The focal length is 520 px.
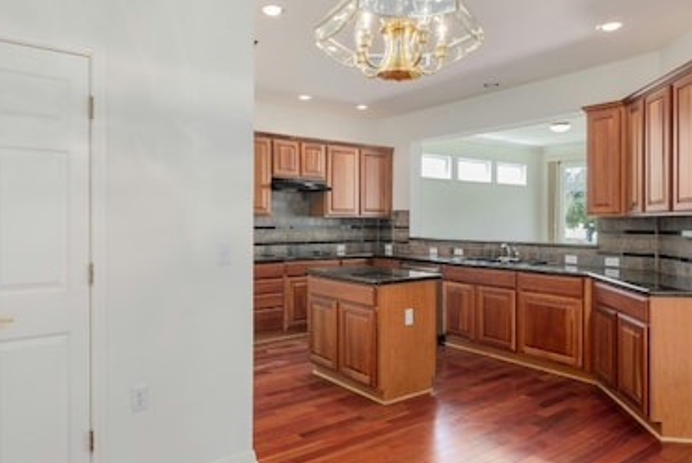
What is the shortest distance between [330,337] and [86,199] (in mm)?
2519

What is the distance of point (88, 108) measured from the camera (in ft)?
7.58

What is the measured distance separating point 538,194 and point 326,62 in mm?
6166

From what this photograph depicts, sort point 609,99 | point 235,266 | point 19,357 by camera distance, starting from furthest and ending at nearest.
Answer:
point 609,99 > point 235,266 > point 19,357

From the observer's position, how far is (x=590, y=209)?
4708 millimetres

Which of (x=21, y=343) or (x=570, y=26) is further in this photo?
(x=570, y=26)

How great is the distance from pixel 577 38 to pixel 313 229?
398 cm

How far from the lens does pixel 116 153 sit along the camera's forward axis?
2.40 meters

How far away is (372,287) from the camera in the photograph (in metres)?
3.90

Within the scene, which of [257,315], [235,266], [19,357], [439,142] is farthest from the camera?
[439,142]

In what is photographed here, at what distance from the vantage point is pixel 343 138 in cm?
692

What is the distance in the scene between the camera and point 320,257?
6.50 m

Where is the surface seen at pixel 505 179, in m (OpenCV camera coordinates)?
(2.75, -0.93, 8.99)

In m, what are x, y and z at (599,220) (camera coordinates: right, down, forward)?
(2.50, -0.12, 5.14)

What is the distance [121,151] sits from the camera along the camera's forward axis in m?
2.41

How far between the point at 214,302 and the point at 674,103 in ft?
10.8

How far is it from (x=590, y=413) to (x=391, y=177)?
411 cm

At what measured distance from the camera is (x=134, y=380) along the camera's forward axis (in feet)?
8.21

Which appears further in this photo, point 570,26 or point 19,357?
point 570,26

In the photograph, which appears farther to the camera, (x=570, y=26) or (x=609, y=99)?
(x=609, y=99)

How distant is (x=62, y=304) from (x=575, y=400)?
3.57 m

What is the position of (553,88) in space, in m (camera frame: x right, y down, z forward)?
(2.09, -1.46, 5.19)

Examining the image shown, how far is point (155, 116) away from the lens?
8.21 feet
